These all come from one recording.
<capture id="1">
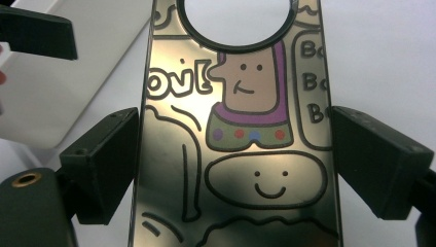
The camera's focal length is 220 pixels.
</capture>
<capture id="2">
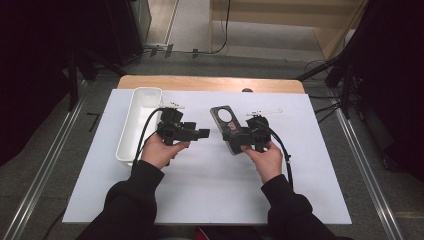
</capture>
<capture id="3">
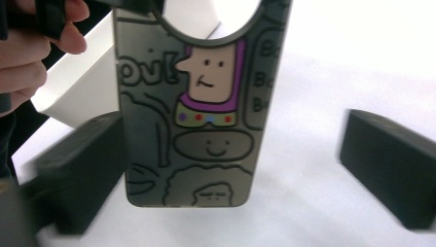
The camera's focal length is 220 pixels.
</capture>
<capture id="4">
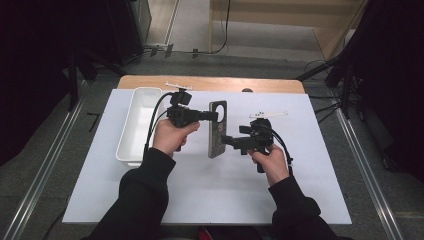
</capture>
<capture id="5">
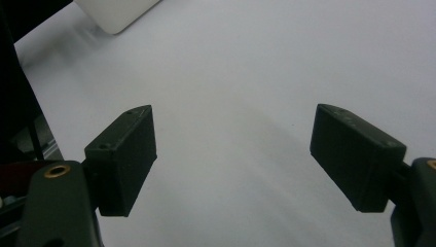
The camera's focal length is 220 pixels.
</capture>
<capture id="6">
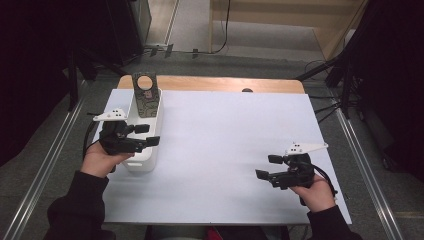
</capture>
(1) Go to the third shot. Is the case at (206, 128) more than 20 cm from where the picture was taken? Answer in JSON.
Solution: {"estimate": false}
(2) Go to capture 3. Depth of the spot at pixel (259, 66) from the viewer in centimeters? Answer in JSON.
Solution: {"estimate_cm": 11.0}
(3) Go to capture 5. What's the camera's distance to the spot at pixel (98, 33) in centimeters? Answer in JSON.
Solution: {"estimate_cm": 37.5}
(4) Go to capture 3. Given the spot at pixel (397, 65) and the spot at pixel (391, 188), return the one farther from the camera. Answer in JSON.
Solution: {"estimate": "spot at pixel (397, 65)"}
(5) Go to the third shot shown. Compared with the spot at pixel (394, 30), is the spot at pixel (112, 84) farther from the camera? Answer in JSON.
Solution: {"estimate": true}
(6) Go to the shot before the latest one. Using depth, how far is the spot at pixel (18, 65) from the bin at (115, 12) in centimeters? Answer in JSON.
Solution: {"estimate_cm": 23.3}
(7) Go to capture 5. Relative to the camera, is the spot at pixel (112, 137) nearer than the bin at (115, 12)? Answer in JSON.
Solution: {"estimate": true}
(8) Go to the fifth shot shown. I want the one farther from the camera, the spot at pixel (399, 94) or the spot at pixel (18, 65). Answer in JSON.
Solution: {"estimate": "spot at pixel (18, 65)"}
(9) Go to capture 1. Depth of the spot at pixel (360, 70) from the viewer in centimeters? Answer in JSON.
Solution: {"estimate_cm": 17.6}
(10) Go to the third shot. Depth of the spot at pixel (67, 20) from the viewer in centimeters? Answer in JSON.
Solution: {"estimate_cm": 13.0}
